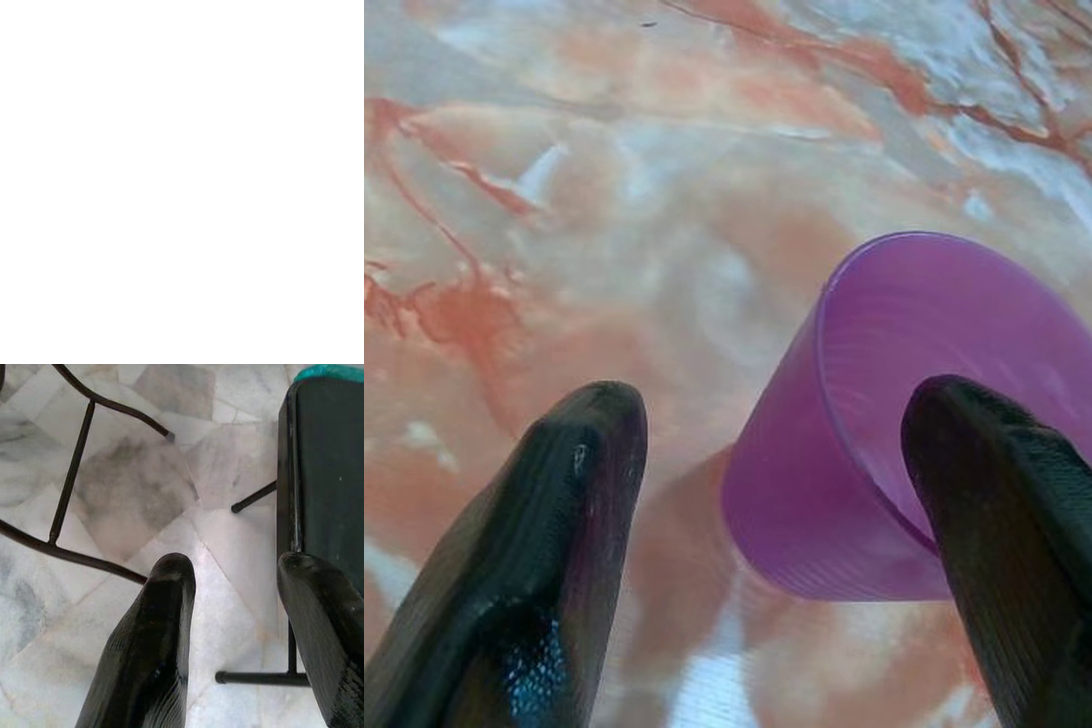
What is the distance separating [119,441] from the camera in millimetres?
904

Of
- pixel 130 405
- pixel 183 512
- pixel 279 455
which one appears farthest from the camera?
pixel 130 405

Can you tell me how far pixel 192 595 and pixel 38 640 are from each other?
68.5 cm

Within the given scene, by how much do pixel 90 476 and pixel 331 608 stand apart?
86.9cm

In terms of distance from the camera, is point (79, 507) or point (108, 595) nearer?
point (108, 595)

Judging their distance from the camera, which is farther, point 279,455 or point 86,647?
point 86,647

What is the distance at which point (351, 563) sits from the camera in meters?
0.280

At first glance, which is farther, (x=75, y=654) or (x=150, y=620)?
(x=75, y=654)

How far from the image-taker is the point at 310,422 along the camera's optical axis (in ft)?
1.194

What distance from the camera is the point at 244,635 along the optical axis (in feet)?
2.187

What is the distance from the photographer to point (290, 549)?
11.45 inches

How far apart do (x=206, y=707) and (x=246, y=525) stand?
1.430 feet

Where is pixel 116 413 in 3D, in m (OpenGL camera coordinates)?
(-0.203, 0.415, -0.950)

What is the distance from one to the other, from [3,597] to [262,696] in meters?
0.607

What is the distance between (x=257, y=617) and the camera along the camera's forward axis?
68.4cm

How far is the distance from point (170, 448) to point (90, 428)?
25.4cm

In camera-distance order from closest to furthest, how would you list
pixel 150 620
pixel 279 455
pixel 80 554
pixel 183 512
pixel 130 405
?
pixel 150 620 < pixel 279 455 < pixel 80 554 < pixel 183 512 < pixel 130 405

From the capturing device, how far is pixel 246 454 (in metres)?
0.884

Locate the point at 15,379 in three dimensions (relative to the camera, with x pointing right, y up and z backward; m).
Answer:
(-0.539, 0.542, -1.014)

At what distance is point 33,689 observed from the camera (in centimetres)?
62.9

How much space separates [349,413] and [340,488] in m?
0.130

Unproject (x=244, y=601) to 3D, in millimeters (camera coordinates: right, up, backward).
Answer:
(145, -130, -699)

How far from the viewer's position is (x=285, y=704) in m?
0.609
